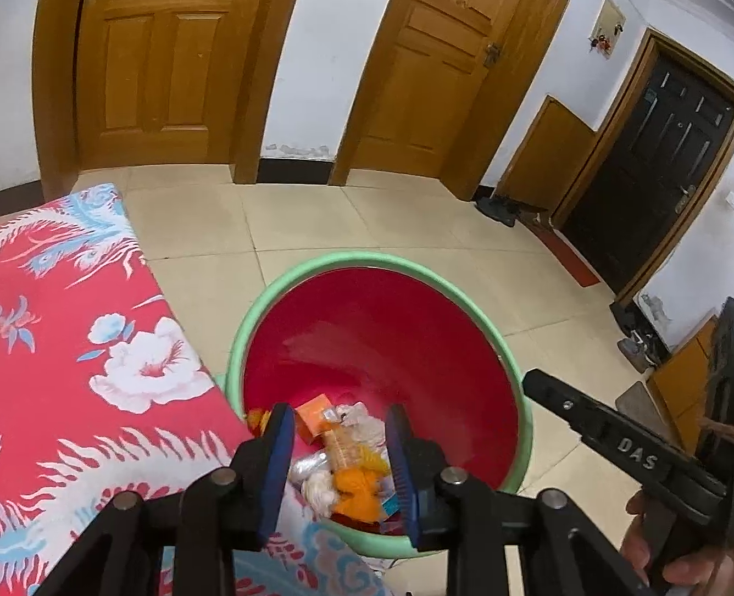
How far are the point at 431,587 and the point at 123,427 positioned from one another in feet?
2.378

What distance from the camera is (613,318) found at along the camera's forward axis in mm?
1764

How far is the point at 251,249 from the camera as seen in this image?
1082 millimetres

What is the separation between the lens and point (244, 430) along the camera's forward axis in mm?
149

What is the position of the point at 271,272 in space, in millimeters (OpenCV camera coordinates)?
(-298, -82, 1034)

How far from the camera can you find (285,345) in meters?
0.321

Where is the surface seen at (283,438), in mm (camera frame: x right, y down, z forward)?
(-26, 44, 97)

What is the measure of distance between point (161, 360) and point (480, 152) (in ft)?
6.660

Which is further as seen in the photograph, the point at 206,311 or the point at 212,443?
the point at 206,311

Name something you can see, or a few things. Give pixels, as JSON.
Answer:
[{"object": "red flowered cloth", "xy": [35, 402]}]

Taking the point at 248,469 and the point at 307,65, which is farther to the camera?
the point at 307,65

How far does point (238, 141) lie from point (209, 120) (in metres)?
0.207

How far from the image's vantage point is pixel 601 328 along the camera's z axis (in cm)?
158.2

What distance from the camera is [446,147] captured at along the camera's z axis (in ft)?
6.376

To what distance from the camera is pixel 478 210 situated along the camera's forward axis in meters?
1.986

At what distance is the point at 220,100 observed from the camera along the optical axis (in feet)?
3.958

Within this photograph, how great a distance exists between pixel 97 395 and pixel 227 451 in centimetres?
7.9

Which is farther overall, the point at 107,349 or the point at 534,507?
the point at 107,349
